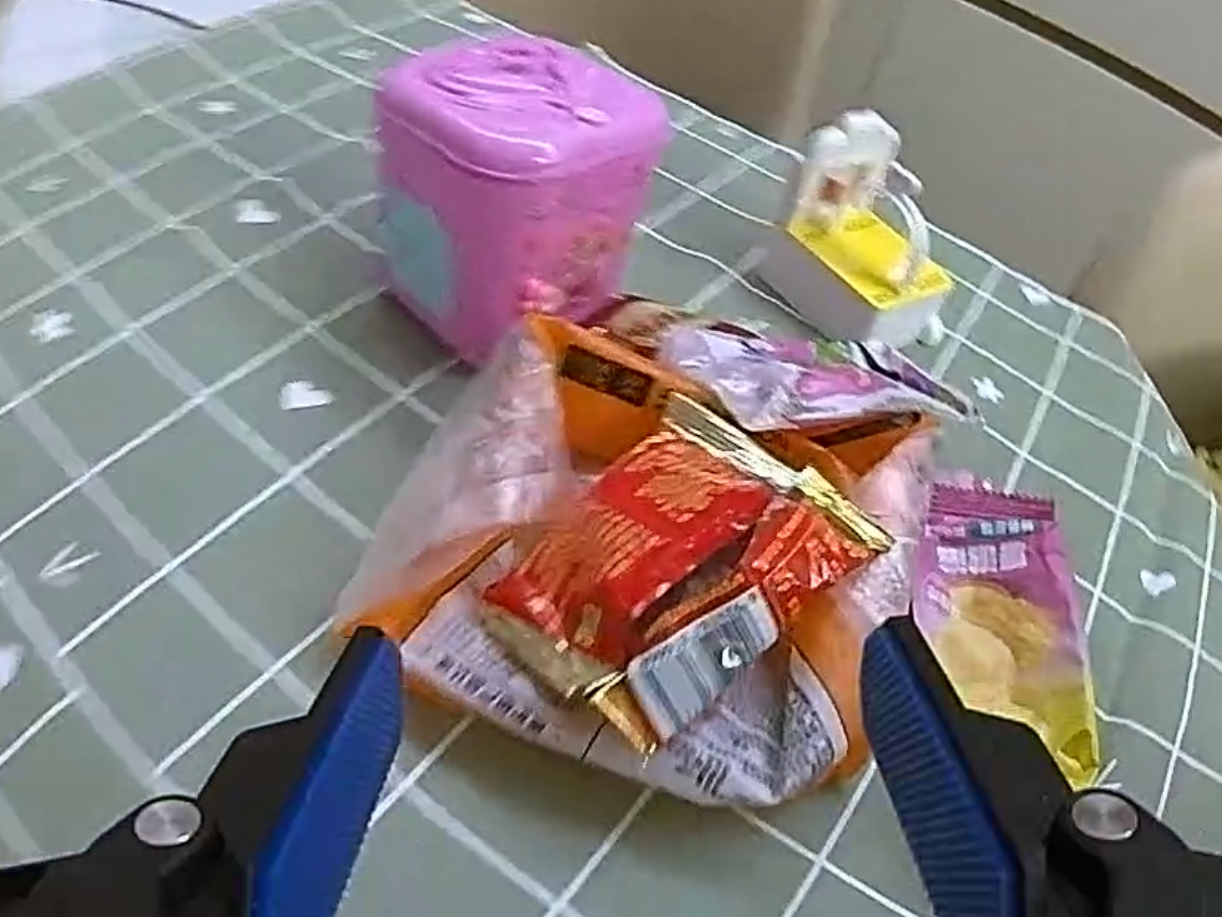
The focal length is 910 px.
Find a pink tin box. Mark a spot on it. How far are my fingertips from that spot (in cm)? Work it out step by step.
Where the fingertips would meet: at (626, 659), depth ≈ 13.1 cm
Pink tin box: at (516, 147), depth ≈ 25.3 cm
Ahead = object depth - fingertip depth = 25.3 - 13.1 = 12.2 cm
Right of the fingertips ≈ -3.2 cm
Down from the fingertips ≈ -11.3 cm
Straight-line distance = √(ahead² + right² + down²) = √(12.2² + (-3.2)² + (-11.3)²) = 16.9 cm
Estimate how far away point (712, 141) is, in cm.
47.3
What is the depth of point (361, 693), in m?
0.100
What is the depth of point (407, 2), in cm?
53.2
